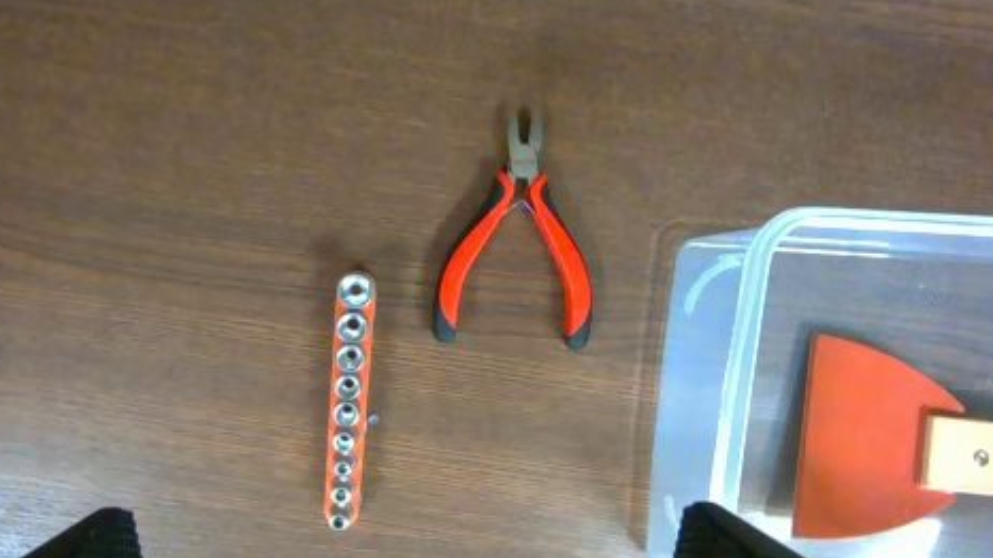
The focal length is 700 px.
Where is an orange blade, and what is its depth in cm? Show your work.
Position in the image: (872, 399)
Opposite edges: (870, 533), (889, 356)
Apparent size = sqrt((889 - 870)^2 + (533 - 356)^2) = 178 px
Real size ≈ 8.5 cm
Distance = focal length * real size / apparent size = 700 * 8.5 / 178 = 33.4 cm
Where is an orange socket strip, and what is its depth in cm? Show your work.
Position in the image: (356, 305)
Opposite edges: (341, 529), (357, 272)
Apparent size = sqrt((357 - 341)^2 + (529 - 272)^2) = 257 px
Real size ≈ 12.2 cm
Distance = focal length * real size / apparent size = 700 * 12.2 / 257 = 33.2 cm
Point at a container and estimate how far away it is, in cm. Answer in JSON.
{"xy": [957, 292], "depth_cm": 33.2}
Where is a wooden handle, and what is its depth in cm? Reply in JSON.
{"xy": [987, 458], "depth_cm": 31.8}
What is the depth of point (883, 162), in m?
0.33
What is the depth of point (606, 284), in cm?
33.0
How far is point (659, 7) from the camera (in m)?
0.32
